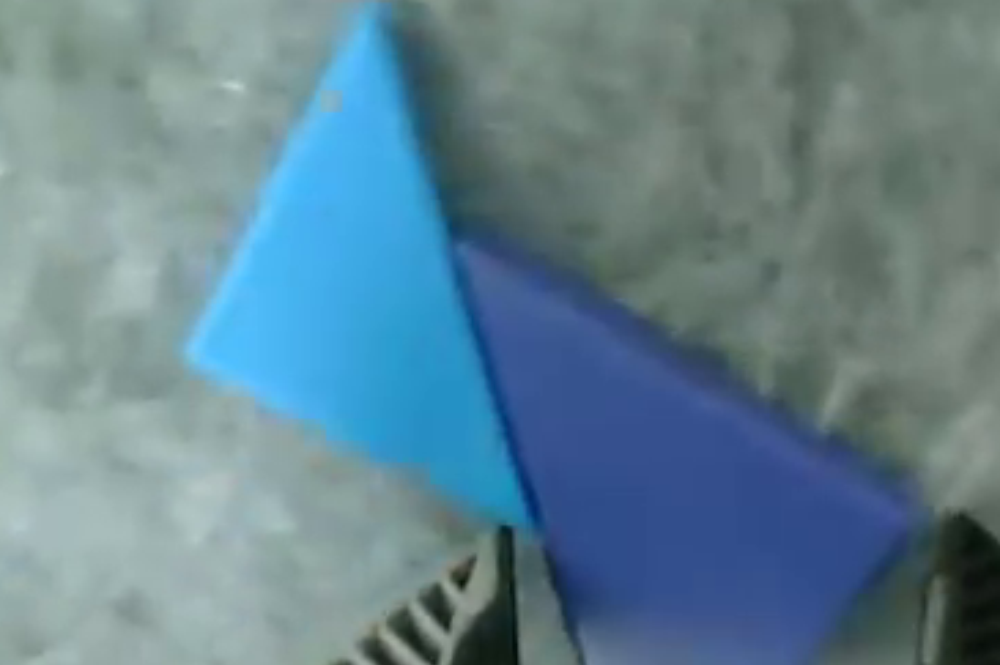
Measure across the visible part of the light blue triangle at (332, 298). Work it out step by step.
Real span ≈ 2.4 cm
Endpoints: (190, 339), (451, 265)
Span in pixels = √((451 − 190)² + (339 − 265)²) = 271 px
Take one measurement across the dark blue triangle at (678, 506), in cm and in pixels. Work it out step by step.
Real span ≈ 3.0 cm
Endpoints: (549, 545), (851, 456)
Span in pixels = √((851 − 549)² + (545 − 456)²) = 315 px
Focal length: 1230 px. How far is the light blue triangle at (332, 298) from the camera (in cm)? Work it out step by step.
Depth = focal length × real span ÷ span in pixels = 1230 × 2.4 ÷ 271 = 10.9 cm
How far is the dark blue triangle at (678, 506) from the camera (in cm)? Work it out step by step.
Depth = focal length × real span ÷ span in pixels = 1230 × 3.0 ÷ 315 = 11.7 cm
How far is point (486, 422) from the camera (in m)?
0.113
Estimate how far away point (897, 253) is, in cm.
11.7
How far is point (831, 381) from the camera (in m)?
0.120
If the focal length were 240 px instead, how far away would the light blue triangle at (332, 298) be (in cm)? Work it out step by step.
Depth = focal length × real span ÷ span in pixels = 240 × 2.4 ÷ 271 = 2.1 cm
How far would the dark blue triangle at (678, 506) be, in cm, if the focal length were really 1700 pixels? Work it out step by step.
Depth = focal length × real span ÷ span in pixels = 1700 × 3.0 ÷ 315 = 16.2 cm
